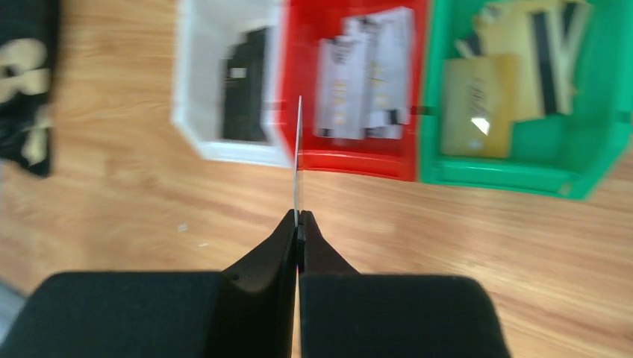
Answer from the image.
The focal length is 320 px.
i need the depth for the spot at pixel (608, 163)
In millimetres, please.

203 mm.

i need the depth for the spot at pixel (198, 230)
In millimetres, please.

426 mm.

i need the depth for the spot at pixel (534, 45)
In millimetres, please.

257 mm.

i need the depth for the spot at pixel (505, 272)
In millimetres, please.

285 mm.

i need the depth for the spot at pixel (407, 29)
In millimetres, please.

298 mm.

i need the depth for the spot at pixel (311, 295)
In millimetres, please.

32 mm.

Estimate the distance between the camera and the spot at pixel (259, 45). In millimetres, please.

361 mm.

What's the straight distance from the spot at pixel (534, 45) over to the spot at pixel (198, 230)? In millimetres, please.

413 mm.

